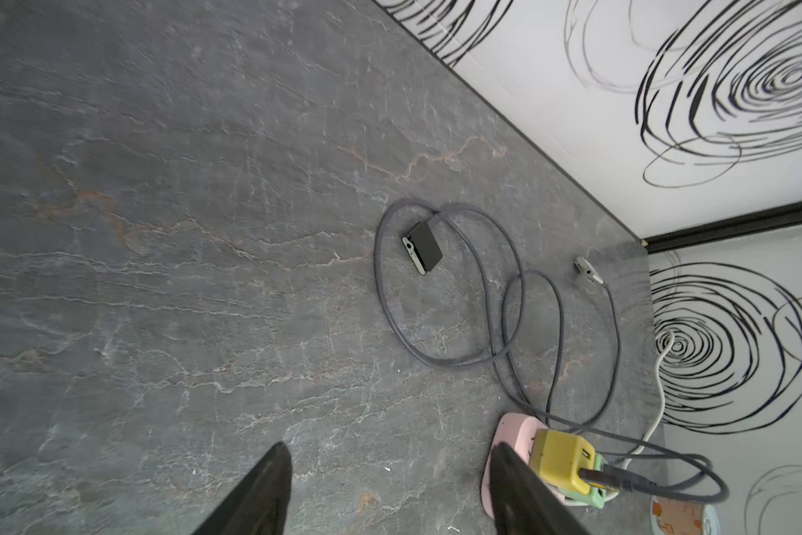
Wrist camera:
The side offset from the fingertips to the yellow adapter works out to 154 millimeters to the right.
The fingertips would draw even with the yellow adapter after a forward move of 119 millimeters.
